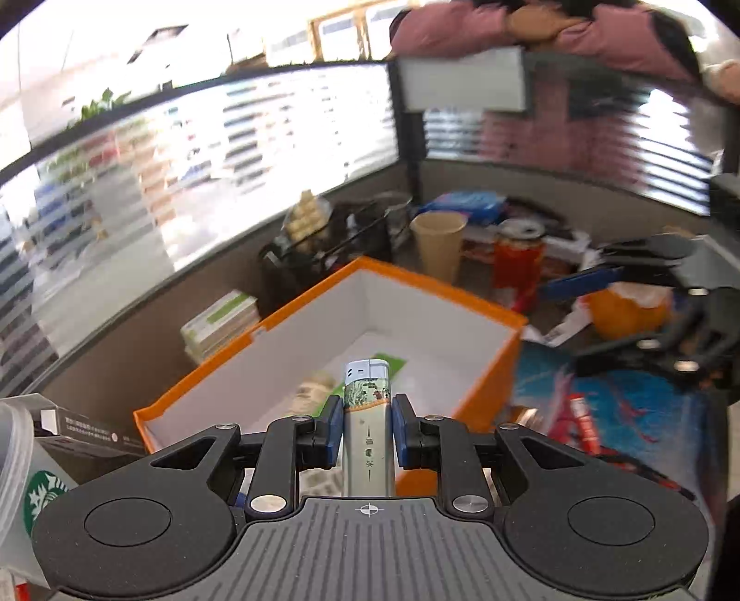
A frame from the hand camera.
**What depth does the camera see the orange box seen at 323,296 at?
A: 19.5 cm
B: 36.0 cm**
B

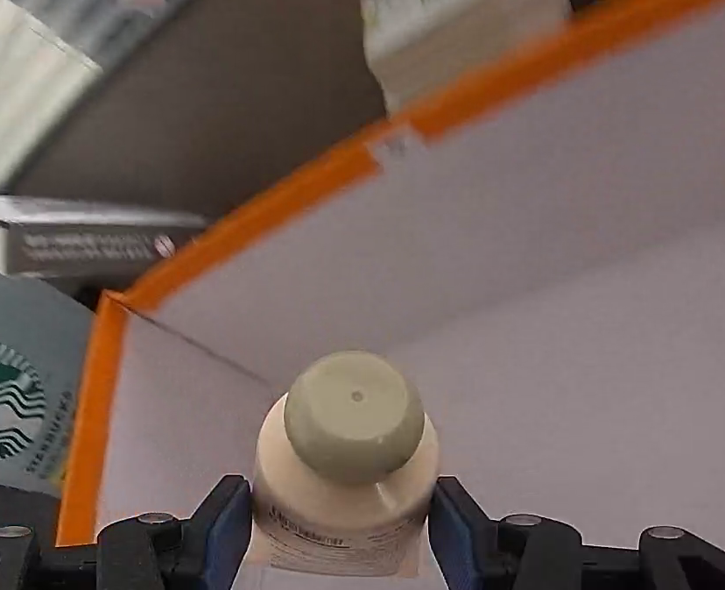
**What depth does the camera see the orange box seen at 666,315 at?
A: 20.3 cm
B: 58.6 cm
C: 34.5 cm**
A

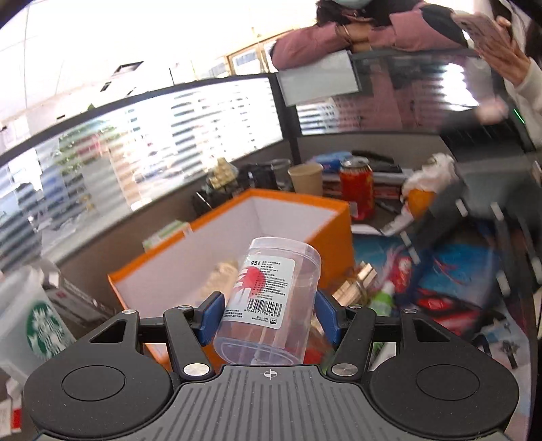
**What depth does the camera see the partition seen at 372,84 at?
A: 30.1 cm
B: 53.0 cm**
B

